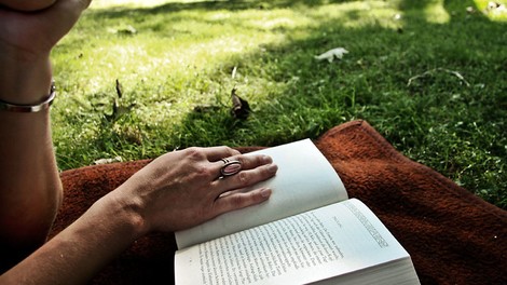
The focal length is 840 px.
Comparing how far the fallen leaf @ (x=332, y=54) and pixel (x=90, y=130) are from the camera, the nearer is pixel (x=90, y=130).
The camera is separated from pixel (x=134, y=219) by one hundred twenty-nine centimetres.
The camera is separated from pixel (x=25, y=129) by one hundred twenty-eight centimetres.
